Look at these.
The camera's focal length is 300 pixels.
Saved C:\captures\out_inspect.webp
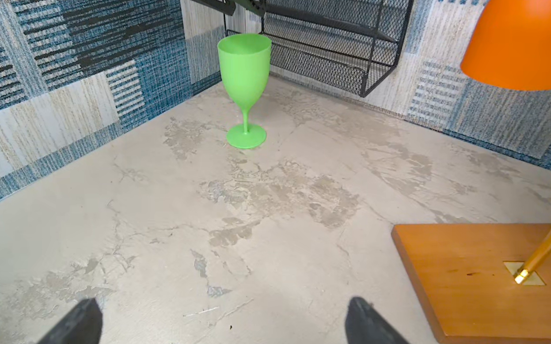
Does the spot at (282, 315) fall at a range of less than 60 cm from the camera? yes
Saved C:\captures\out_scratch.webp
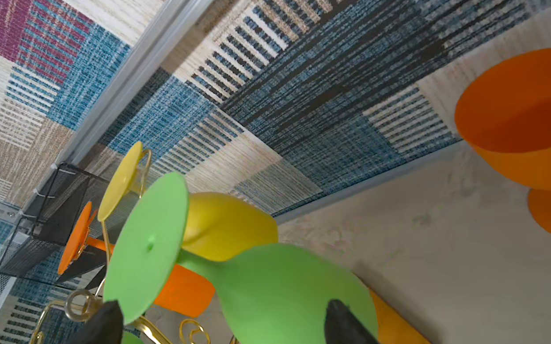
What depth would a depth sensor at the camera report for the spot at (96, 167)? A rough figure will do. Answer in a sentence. The spot at (96, 167) lies at roughly 54 cm from the camera.
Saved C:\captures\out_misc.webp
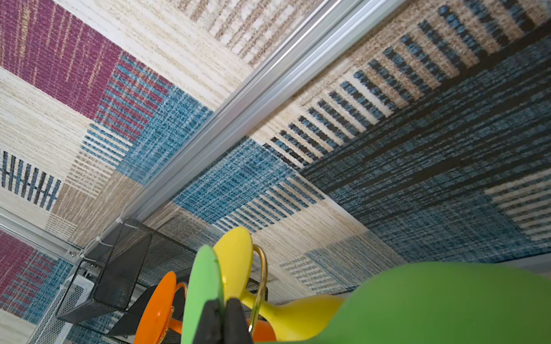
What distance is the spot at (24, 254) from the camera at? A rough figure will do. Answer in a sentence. The photo places the spot at (24, 254) at a depth of 65 cm.
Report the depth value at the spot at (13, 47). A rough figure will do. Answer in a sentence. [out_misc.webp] Looking through the camera, the spot at (13, 47) is about 29 cm away.
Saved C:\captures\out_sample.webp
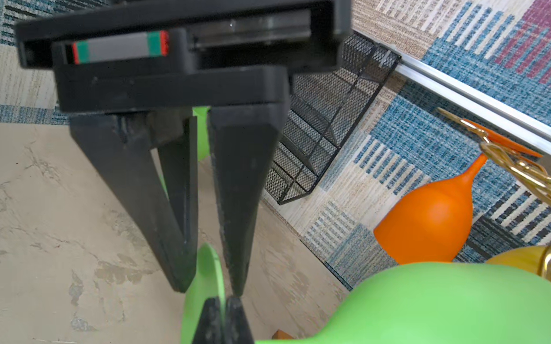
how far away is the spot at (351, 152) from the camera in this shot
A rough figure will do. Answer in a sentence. As far as I can tell, the spot at (351, 152) is 65 cm from the camera.
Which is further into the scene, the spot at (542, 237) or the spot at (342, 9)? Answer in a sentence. Of the two, the spot at (542, 237) and the spot at (342, 9), the farther is the spot at (542, 237).
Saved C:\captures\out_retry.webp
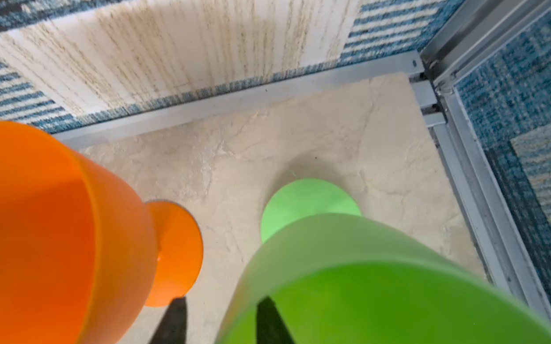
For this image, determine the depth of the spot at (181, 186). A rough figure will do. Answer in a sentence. Looking through the camera, the spot at (181, 186) is about 24 cm away.
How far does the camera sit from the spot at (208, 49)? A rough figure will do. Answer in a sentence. From the viewpoint of this photo, the spot at (208, 49) is 22 cm away.
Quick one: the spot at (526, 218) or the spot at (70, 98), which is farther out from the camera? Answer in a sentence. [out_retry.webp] Comparing the spot at (70, 98) with the spot at (526, 218), the object at greater depth is the spot at (526, 218).
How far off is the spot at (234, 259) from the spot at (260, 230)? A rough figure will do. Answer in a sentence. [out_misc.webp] The 3D distance between the spot at (260, 230) and the spot at (234, 259) comes to 31 cm.
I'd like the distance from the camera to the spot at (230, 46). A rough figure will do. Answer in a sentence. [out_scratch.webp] From the lens, the spot at (230, 46) is about 35 cm away.
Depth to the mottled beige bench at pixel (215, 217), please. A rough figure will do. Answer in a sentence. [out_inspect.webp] Relative to the camera, the mottled beige bench at pixel (215, 217) sits at a depth of 42 cm.
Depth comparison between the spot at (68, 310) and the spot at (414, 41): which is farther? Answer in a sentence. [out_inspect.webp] Of the spot at (68, 310) and the spot at (414, 41), the one with the larger depth is the spot at (414, 41).
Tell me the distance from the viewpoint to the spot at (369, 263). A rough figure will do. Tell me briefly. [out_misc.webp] The depth at the spot at (369, 263) is 52 cm.
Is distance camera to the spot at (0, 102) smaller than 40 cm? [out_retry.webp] yes
